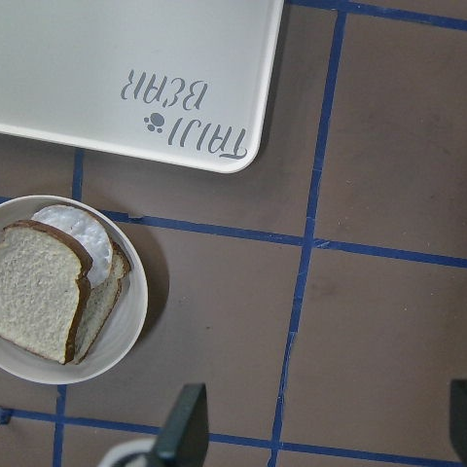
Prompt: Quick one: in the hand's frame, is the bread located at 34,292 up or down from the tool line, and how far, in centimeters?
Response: down by 3.1

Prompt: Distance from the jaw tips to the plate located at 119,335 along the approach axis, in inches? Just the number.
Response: 12.3

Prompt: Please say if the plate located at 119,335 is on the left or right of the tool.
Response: left

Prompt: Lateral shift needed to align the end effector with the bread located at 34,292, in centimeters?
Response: left by 26.7

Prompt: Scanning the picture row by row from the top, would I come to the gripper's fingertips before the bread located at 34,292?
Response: no

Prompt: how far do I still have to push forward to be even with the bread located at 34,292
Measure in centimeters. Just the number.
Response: 28.1

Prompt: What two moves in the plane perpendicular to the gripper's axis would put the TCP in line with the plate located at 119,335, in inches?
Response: left by 7.8 / down by 3.3

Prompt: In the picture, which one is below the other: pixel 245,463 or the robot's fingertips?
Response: pixel 245,463

